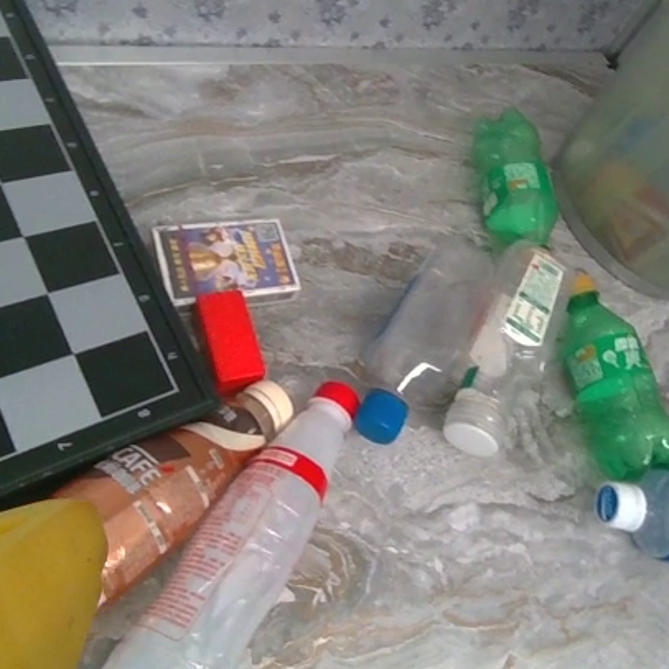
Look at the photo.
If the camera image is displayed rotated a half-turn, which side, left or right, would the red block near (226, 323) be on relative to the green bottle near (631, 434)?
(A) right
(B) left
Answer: (A)
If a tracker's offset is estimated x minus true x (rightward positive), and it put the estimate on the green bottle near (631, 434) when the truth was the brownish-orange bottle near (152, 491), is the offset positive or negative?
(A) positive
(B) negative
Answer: (A)
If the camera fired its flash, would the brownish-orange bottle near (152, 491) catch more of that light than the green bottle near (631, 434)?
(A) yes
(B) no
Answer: (A)
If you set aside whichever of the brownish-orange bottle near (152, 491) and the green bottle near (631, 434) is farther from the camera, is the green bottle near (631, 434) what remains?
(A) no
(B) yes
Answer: (A)
